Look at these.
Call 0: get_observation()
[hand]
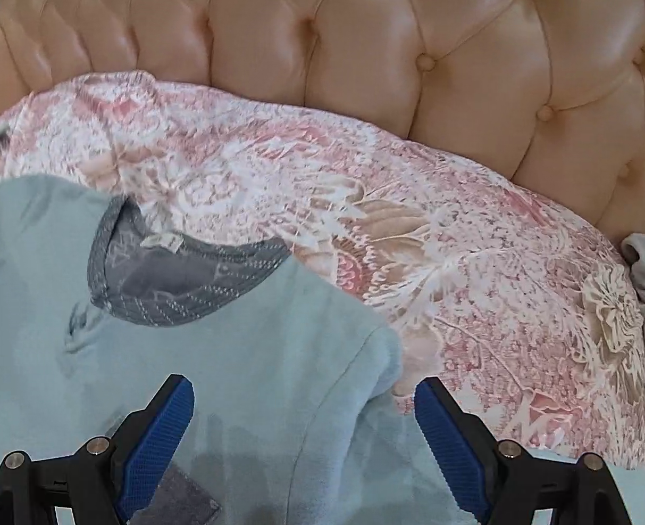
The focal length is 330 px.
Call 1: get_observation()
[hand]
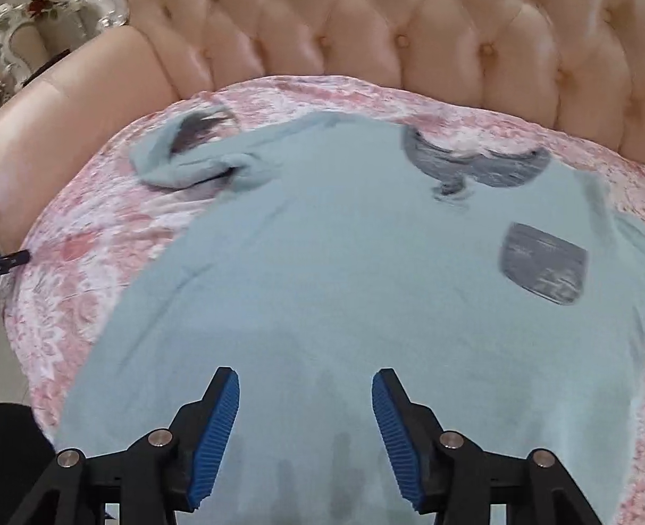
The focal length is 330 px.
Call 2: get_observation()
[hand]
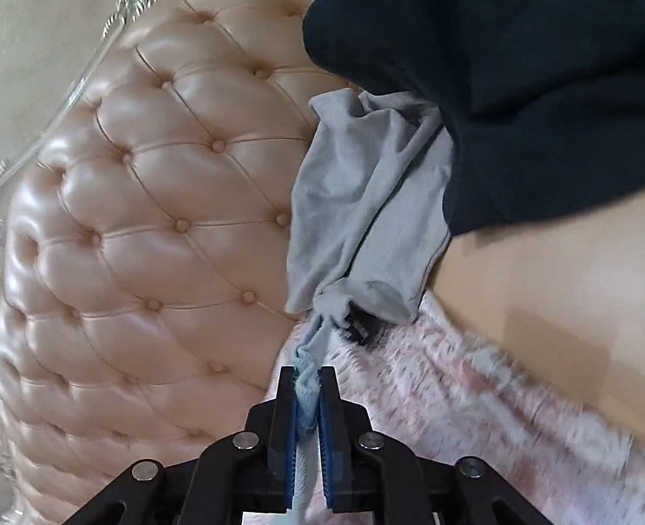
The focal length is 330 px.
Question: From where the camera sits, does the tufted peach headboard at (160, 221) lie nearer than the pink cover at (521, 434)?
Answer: no

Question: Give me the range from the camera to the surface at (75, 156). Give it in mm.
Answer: The estimated depth of the surface at (75, 156) from the camera is 397 millimetres.

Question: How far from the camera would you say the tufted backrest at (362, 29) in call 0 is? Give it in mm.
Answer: The camera is separated from the tufted backrest at (362, 29) in call 0 by 270 millimetres.

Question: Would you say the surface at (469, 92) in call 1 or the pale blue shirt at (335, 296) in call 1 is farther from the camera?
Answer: From the camera's viewpoint, the farther of the surface at (469, 92) in call 1 and the pale blue shirt at (335, 296) in call 1 is the surface at (469, 92) in call 1.

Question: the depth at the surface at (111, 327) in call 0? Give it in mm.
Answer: In camera coordinates, the surface at (111, 327) in call 0 has a depth of 157 millimetres.

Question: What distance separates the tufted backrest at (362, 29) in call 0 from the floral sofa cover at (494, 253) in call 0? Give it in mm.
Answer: Measured in 3D, the distance from the tufted backrest at (362, 29) in call 0 to the floral sofa cover at (494, 253) in call 0 is 248 millimetres.

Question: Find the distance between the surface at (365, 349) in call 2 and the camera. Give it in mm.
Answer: The surface at (365, 349) in call 2 has a depth from the camera of 305 millimetres.

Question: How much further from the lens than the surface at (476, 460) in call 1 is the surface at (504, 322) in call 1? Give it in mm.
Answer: The offset in depth of the surface at (504, 322) in call 1 relative to the surface at (476, 460) in call 1 is 118 millimetres.

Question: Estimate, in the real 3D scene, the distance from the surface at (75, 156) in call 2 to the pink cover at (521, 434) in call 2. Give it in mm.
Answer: The distance from the surface at (75, 156) in call 2 to the pink cover at (521, 434) in call 2 is 624 millimetres.

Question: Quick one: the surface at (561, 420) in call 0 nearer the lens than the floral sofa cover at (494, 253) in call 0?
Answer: yes

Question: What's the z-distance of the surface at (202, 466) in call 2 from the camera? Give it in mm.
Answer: The camera's distance to the surface at (202, 466) in call 2 comes out to 61 millimetres.

